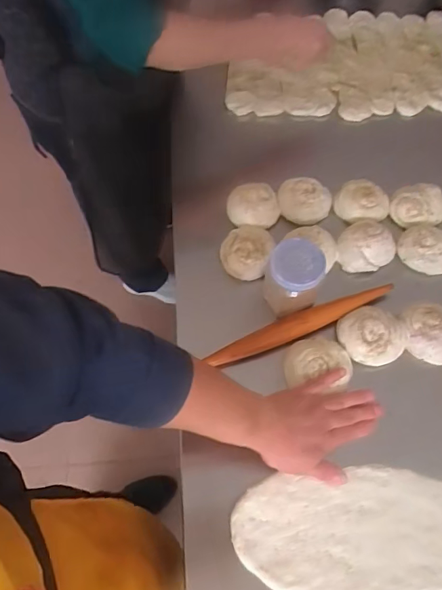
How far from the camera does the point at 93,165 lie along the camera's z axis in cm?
94.0

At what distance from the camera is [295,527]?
551mm

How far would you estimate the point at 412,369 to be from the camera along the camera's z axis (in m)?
0.643

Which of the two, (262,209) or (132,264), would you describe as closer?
(262,209)

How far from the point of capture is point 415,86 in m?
0.845

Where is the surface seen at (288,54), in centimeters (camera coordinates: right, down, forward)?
(10.0, -35.5, 69.6)

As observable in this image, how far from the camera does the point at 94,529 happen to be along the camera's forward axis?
1.708 ft

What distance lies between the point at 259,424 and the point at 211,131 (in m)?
0.597

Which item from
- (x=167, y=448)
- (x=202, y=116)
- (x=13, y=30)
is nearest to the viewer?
(x=13, y=30)

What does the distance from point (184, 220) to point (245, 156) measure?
0.171m

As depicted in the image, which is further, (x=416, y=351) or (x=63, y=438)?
(x=63, y=438)

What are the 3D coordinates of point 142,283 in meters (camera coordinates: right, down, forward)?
(-0.218, -0.033, 1.303)

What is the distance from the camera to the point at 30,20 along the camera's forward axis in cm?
68.6

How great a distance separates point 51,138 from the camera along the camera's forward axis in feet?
2.835

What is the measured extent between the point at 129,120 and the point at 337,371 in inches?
23.19

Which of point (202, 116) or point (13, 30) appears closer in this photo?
point (13, 30)

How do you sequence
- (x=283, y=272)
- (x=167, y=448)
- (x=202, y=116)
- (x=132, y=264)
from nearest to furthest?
(x=283, y=272), (x=202, y=116), (x=132, y=264), (x=167, y=448)

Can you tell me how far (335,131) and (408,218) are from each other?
22.9 cm

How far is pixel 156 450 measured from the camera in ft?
4.430

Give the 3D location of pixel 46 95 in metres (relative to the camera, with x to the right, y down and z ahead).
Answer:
(-0.299, -0.341, 0.809)

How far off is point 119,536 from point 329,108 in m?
0.741

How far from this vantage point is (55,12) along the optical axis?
0.669 metres

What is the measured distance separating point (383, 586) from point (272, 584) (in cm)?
12.2
